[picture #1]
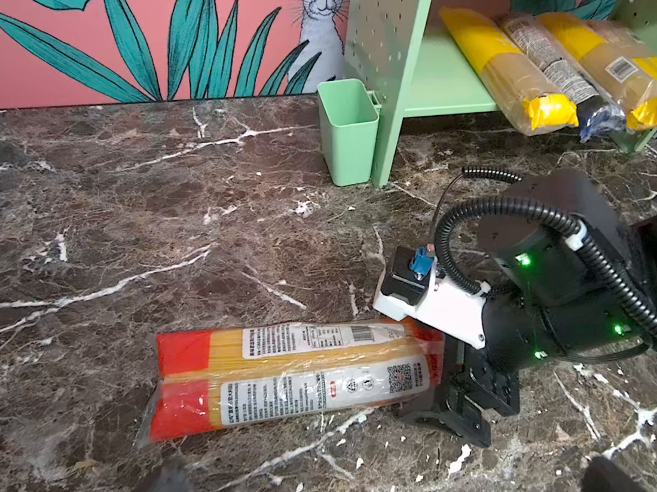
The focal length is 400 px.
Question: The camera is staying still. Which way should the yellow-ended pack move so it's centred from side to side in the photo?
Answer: left

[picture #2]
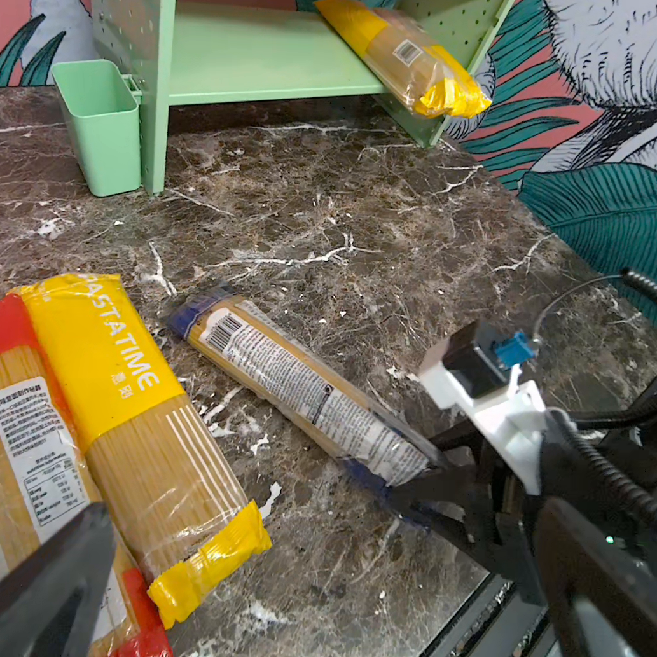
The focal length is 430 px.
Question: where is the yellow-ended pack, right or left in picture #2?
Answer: left

